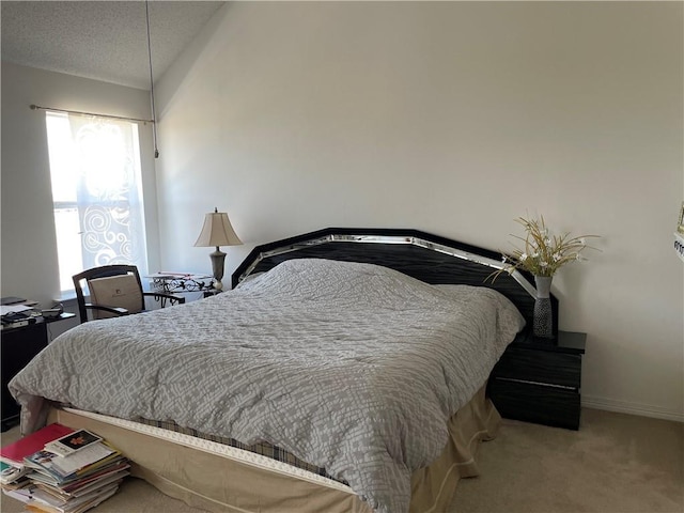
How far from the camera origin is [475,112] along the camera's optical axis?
3.40 meters

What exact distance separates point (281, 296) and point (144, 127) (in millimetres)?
2285

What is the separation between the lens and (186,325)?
8.86 ft

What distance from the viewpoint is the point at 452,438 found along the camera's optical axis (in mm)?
2342

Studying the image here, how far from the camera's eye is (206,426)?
2049 millimetres

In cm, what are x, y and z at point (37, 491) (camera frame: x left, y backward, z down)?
(130, -226, 100)

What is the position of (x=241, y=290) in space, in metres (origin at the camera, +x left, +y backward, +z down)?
(0.69, -3.61, 0.23)

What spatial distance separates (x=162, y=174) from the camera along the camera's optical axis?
4715 mm

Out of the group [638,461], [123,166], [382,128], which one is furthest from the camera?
[123,166]

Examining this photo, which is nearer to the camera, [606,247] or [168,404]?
[168,404]

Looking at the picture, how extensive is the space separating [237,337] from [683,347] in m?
2.49

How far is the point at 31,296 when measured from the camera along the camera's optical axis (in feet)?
12.5

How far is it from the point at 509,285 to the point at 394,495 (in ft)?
6.42

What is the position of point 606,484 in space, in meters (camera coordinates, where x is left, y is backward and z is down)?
(-1.19, -2.38, 1.03)

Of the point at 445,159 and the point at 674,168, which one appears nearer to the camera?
the point at 674,168

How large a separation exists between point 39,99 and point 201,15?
137 cm

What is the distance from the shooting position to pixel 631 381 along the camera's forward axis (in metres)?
3.15

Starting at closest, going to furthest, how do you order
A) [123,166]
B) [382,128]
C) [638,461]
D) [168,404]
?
[168,404] → [638,461] → [382,128] → [123,166]

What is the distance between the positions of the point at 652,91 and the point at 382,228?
1813 millimetres

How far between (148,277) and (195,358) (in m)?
2.54

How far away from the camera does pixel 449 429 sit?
7.56ft

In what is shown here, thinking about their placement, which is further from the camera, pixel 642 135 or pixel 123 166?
pixel 123 166

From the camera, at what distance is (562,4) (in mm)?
3078
